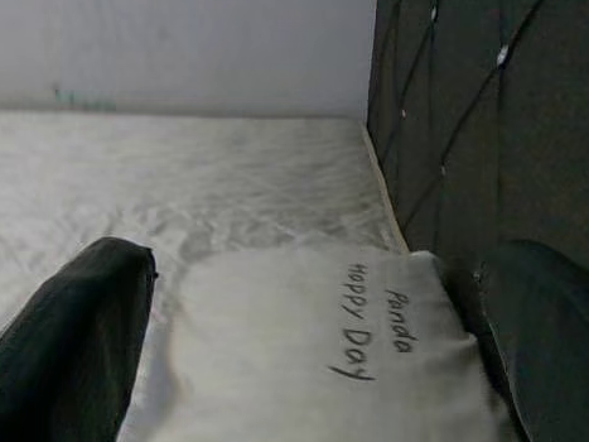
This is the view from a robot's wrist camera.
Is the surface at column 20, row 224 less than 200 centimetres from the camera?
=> yes
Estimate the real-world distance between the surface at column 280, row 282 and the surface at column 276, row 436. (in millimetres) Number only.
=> 177
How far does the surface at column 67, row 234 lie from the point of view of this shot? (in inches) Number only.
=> 32.6
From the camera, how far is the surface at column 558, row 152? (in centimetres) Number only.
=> 36.9
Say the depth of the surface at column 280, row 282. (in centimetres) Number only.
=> 49.4
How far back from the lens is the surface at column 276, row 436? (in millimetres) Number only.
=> 338
